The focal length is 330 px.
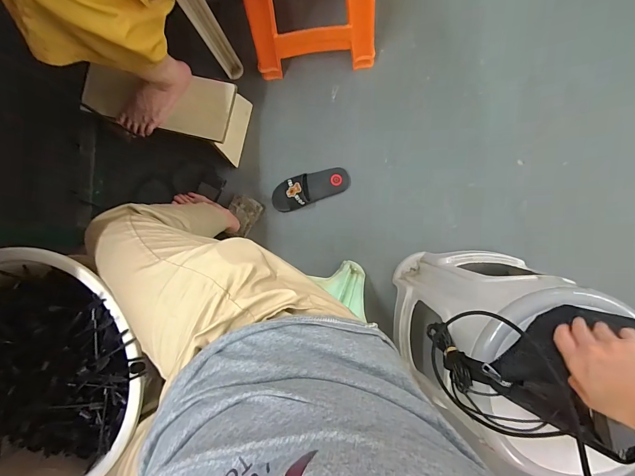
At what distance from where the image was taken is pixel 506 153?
96.2cm

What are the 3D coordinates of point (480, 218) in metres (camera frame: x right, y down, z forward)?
(0.482, -0.057, 0.964)

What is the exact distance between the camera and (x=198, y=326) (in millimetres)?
361

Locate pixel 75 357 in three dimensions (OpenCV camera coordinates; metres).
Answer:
(-0.330, 0.163, 0.444)

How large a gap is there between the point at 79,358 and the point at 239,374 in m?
0.293

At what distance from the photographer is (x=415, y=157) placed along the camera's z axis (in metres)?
0.984

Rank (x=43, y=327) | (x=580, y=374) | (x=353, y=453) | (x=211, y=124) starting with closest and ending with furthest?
(x=353, y=453), (x=580, y=374), (x=43, y=327), (x=211, y=124)

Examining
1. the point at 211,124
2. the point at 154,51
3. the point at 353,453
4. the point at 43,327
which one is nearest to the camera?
the point at 353,453

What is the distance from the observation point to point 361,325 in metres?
0.358

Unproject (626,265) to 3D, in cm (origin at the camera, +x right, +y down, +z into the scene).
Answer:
(145.0, 12.8, 152.3)

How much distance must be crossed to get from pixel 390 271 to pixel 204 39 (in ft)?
2.647

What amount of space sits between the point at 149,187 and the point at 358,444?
1083 millimetres

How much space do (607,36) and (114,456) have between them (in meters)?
2.249

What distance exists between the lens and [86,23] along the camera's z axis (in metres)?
0.470

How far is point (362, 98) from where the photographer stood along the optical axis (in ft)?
3.237

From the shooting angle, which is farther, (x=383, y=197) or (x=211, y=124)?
(x=383, y=197)

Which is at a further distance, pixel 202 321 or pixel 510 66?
pixel 510 66

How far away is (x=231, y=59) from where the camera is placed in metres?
0.974

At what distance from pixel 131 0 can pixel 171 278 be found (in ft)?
1.370

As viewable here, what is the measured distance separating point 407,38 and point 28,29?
3.031ft

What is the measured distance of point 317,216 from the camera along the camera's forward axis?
967mm

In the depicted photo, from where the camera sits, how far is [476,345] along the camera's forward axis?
510 millimetres

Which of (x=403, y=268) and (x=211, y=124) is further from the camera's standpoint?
(x=403, y=268)
